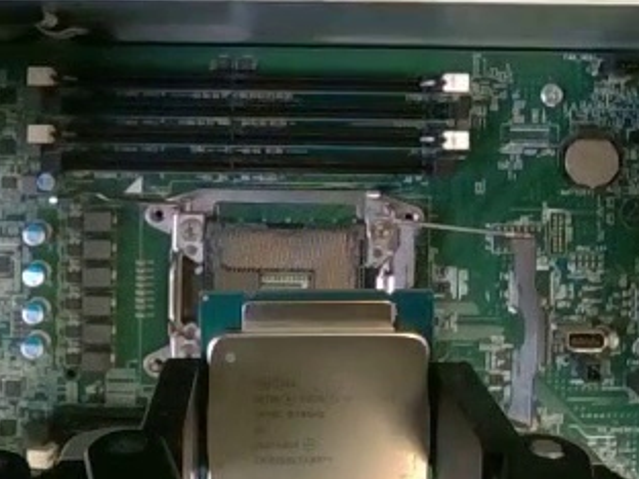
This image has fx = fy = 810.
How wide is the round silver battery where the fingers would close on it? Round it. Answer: Around 2 cm
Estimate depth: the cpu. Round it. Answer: Around 14 cm
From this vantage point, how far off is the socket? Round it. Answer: Around 30 cm
